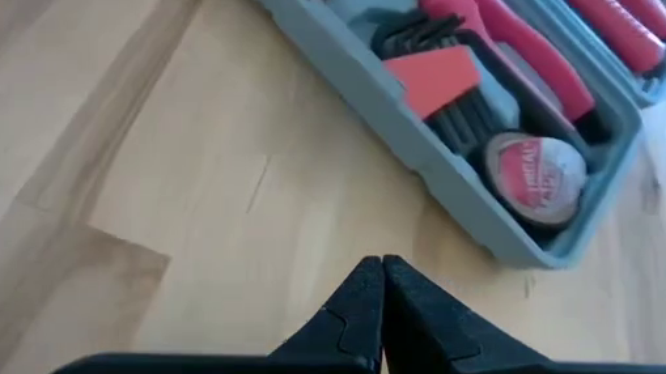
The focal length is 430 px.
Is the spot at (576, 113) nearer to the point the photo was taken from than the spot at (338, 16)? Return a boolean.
False
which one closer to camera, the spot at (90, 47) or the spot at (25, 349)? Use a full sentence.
Measured from the camera, the closer of the spot at (90, 47) and the spot at (25, 349) is the spot at (25, 349).
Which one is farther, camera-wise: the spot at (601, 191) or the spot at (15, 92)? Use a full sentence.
Of the two, the spot at (601, 191) and the spot at (15, 92), the farther is the spot at (601, 191).
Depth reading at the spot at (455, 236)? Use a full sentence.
The depth of the spot at (455, 236) is 0.165 metres.
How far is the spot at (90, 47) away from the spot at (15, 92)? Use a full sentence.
Measured in 3D, the distance from the spot at (90, 47) to the spot at (15, 92) is 0.028 metres.
